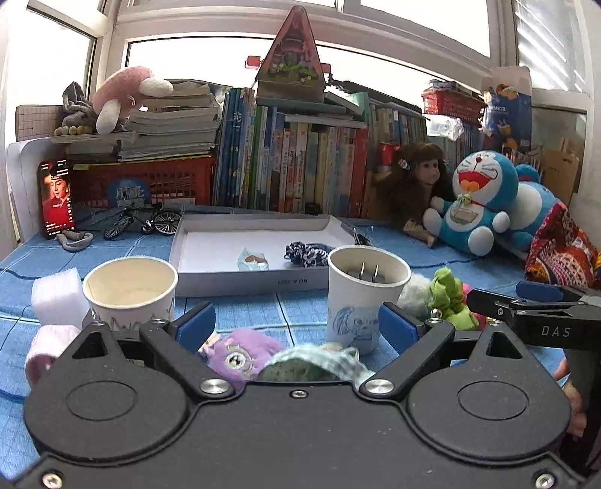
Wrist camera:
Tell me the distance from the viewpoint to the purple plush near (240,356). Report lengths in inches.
7.9 inches
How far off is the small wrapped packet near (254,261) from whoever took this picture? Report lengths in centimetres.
38.9 centimetres
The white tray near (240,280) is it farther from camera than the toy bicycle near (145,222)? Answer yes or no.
No
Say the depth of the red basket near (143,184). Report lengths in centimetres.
53.1 centimetres
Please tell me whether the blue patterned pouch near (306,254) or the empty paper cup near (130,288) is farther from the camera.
The blue patterned pouch
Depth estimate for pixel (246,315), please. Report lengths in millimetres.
297 millimetres
